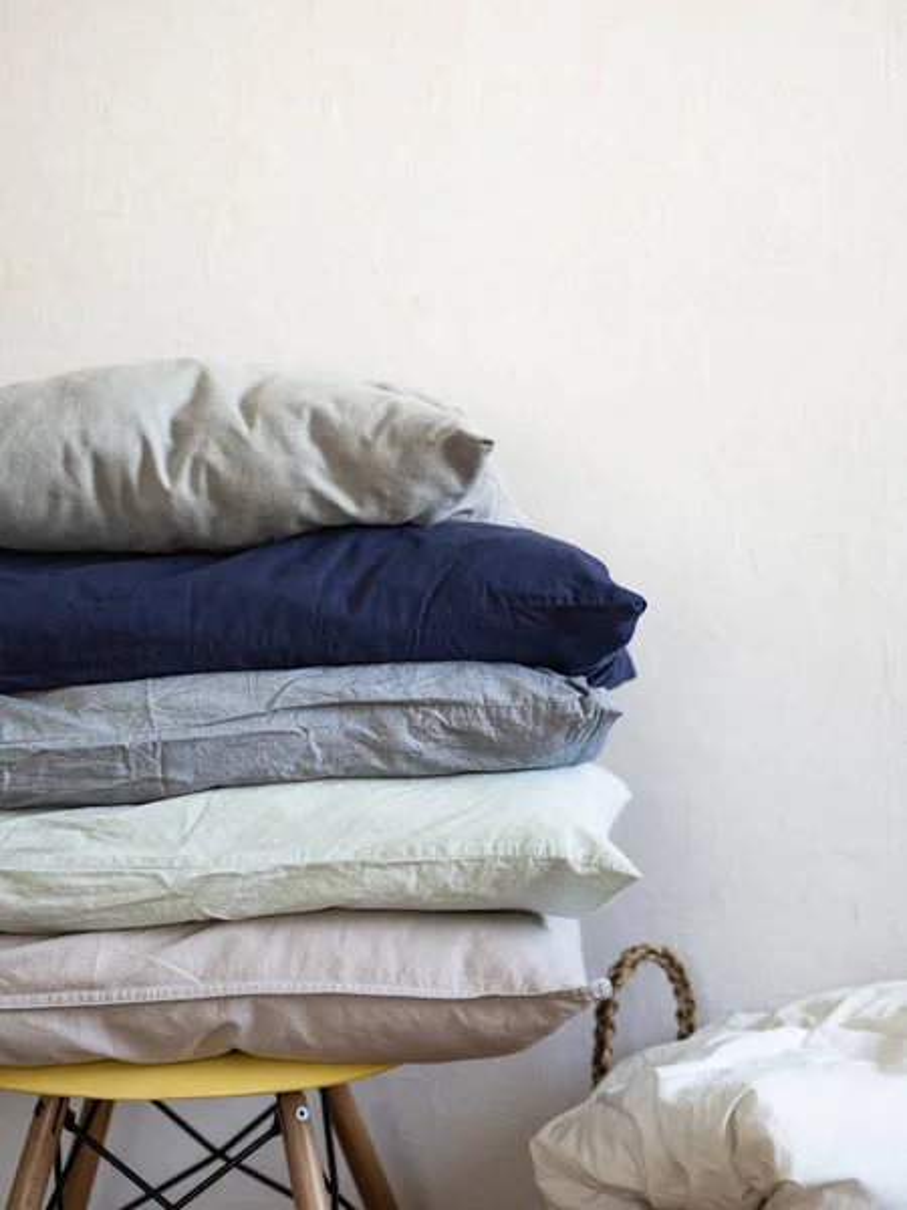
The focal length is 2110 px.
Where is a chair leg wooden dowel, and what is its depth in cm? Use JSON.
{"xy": [359, 1150], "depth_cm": 205.9}
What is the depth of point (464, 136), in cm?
220.3
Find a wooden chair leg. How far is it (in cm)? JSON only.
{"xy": [301, 1154], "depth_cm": 176.9}
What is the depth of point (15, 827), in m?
1.756
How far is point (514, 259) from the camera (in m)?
2.202
